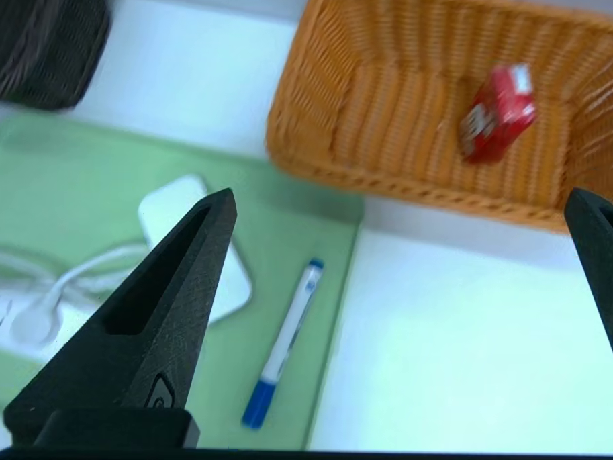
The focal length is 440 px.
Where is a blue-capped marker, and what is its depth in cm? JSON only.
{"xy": [264, 391], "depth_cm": 35.4}
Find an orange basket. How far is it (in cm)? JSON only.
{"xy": [401, 42], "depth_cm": 42.4}
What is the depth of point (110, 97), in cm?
44.8
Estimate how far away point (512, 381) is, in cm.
36.9
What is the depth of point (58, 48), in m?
0.381
